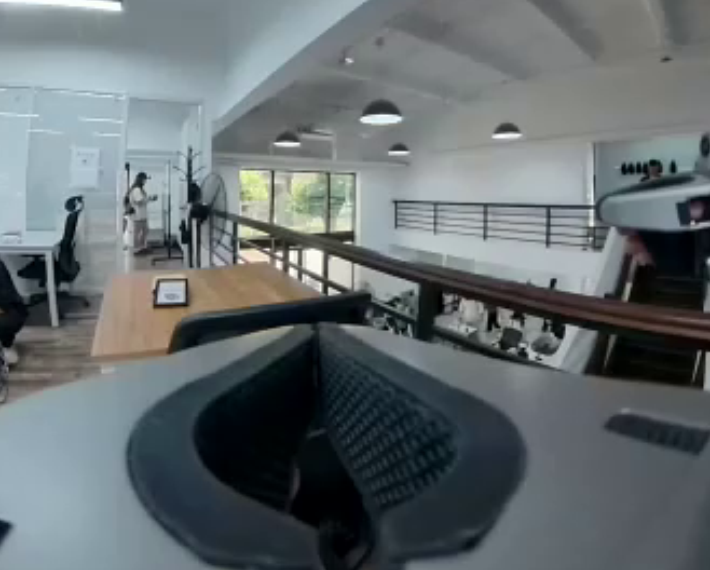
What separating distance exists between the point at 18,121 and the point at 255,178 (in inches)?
198.09

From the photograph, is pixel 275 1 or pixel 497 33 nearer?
pixel 275 1

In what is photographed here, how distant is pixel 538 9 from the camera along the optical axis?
10.104 feet

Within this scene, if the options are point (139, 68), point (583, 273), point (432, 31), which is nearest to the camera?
point (139, 68)

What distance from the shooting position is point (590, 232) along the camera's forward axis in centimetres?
610.0

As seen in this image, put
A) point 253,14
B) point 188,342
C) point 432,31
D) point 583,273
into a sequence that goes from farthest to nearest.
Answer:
point 583,273, point 432,31, point 253,14, point 188,342

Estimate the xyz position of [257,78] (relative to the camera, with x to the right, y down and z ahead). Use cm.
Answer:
(-80.9, -169.4, 225.6)

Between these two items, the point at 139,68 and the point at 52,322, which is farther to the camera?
the point at 139,68

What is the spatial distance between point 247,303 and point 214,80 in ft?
11.118

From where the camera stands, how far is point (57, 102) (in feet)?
7.454

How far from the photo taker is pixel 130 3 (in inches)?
89.81

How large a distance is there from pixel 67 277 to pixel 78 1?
2.555 meters

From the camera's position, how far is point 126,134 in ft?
9.398

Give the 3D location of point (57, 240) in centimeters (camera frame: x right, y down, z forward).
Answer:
(-278.1, -21.4, 236.8)

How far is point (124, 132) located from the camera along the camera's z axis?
2.840 meters

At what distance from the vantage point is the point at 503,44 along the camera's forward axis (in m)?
4.208

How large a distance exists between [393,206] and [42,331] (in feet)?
25.100

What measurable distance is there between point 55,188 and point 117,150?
0.839 metres

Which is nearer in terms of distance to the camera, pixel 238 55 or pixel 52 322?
pixel 52 322

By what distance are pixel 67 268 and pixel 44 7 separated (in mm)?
2994

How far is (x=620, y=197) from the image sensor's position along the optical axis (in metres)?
0.222

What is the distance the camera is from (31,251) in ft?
6.695

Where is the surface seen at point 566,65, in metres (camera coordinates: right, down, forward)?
(4.281, -3.843, 4.799)
